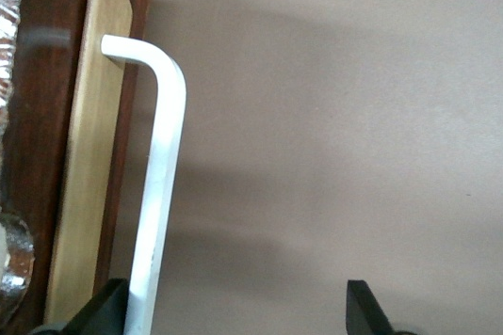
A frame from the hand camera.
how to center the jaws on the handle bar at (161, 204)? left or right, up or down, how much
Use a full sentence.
The end effector points straight at the handle bar at (161, 204) after shifting 1.1 inches to the left and 1.9 inches up.
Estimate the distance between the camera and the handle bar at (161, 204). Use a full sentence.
The estimated depth of the handle bar at (161, 204) from the camera is 5.5 inches.
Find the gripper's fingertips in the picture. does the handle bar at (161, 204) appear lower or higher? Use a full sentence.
In the picture, the handle bar at (161, 204) appears higher than the gripper's fingertips.
